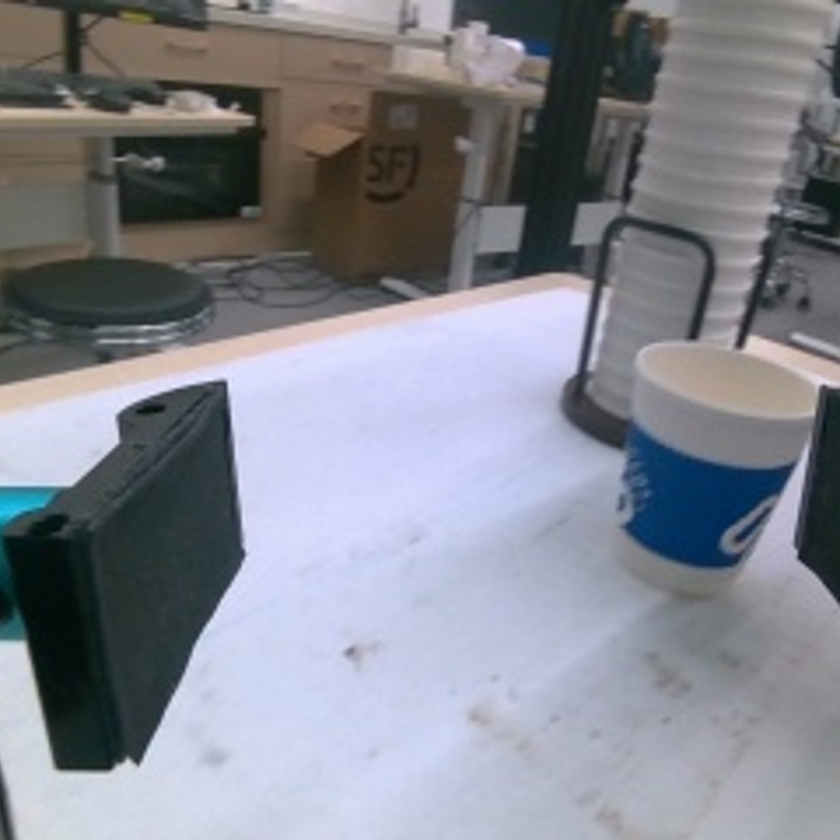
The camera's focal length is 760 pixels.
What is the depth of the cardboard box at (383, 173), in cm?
263.5
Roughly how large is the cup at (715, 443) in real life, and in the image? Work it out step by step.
Physical span ≈ 11.2 cm
Edge pixels: (694, 597), (729, 351)
Apparent span = √((729 − 694)² + (597 − 351)²) = 248 px
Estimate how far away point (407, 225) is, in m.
2.832
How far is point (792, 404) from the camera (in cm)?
32.0
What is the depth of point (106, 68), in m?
2.347
